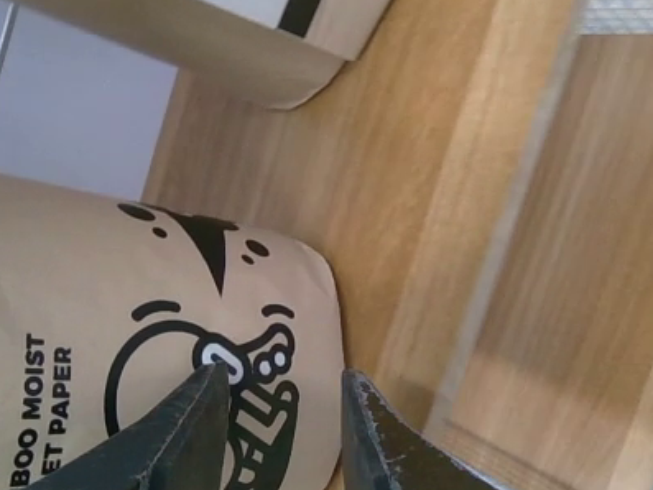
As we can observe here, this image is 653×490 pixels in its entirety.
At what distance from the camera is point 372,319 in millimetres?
188

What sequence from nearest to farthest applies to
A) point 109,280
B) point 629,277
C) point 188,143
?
1. point 109,280
2. point 188,143
3. point 629,277

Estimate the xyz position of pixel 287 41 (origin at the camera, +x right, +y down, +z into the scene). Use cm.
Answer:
(-1.2, -5.9, 19.1)

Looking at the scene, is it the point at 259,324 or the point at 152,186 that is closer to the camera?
the point at 259,324

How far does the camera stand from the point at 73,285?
152 mm

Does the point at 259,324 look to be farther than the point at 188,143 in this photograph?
No

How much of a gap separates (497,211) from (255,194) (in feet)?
0.334

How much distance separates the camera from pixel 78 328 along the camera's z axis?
0.148 m

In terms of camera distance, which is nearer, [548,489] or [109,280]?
[109,280]

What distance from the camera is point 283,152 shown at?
0.232m

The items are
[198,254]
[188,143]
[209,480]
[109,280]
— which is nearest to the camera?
[209,480]

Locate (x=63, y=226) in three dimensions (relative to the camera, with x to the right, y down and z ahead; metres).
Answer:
(-0.066, -0.005, 0.160)

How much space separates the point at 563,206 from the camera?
0.407 metres

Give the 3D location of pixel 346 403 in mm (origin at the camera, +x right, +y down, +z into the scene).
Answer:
(4, 30, 120)

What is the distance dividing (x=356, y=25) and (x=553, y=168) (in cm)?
25.8

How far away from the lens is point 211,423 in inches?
4.65

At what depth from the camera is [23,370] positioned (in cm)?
13.8

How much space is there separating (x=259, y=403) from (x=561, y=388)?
0.266 metres

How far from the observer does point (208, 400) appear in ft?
0.389

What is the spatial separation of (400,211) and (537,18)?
62 mm

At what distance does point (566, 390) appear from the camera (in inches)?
14.93

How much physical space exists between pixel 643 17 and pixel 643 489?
27.8cm

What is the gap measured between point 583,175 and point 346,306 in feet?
0.865
